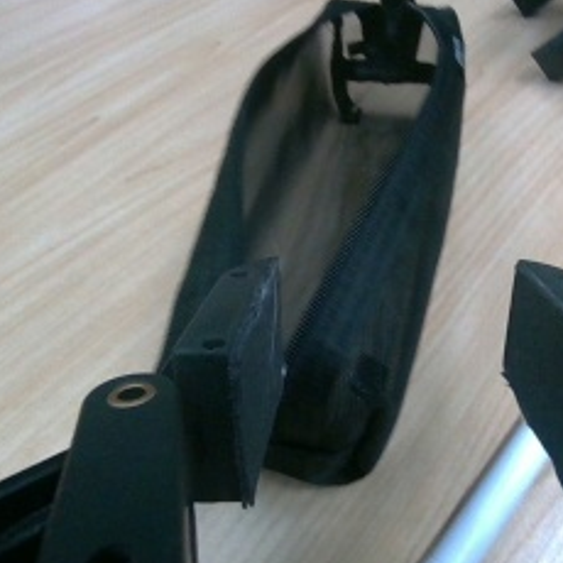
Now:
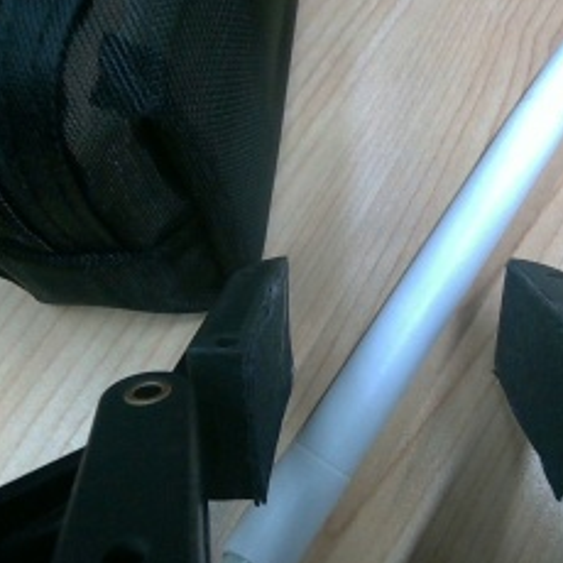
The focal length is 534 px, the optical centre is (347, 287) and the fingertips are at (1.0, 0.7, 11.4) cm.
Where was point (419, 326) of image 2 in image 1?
[513, 489]
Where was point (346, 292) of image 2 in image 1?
[456, 459]
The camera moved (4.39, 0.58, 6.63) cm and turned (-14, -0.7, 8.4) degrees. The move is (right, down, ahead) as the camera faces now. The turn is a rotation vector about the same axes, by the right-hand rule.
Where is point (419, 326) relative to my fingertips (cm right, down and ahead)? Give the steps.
Same point in image 1: (513, 489)
Lens distortion: small
With the camera's turn undone = (513, 489) rotated by (14, 0.7, -8.4) degrees = (528, 326)
Parallax in x = 528 - 419 = 109 px
Pixels from centre = 528 - 347 = 181 px
Depth = (focal length * move right - pixels from centre * move ahead) / parallax = (534 * 4.39 - 181 * 6.63) / 109 = (2344.26 - 1200.03) / 109 = 1144.23 / 109 = 10.5 cm
Right of the camera = (x - centre x) * depth / focal length = (419 - 347) * 10.5 / 534 = 1.4 cm
Down from the camera = (y - centre y) * depth / focal length = (326 - 287) * 10.5 / 534 = 0.8 cm
From the fingertips = (right, down, depth) - fingertips = (1.4, 0.8, 10.5) - (1.0, 0.7, 11.4) = (0.4, 0.1, -0.9) cm
Between the fingers? yes
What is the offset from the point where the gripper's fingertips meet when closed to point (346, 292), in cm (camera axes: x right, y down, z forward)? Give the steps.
Same point in image 1: (456, 459)
Lens distortion: small
With the camera's turn undone = (456, 459) rotated by (14, 0.7, -8.4) degrees = (472, 306)
Parallax in x = 472 - 346 = 126 px
Pixels from centre = 472 - 347 = 125 px
Depth = (focal length * move right - pixels from centre * move ahead) / parallax = (534 * 4.39 - 125 * 6.63) / 126 = (2344.26 - 828.75) / 126 = 1515.51 / 126 = 12.0 cm
Right of the camera = (x - centre x) * depth / focal length = (346 - 347) * 12.0 / 534 = 0.0 cm
Down from the camera = (y - centre y) * depth / focal length = (292 - 287) * 12.0 / 534 = 0.1 cm
From the fingertips = (right, down, depth) - fingertips = (0.0, 0.1, 12.0) - (1.0, 0.7, 11.4) = (-1.0, -0.6, 0.6) cm
Between the fingers? maybe
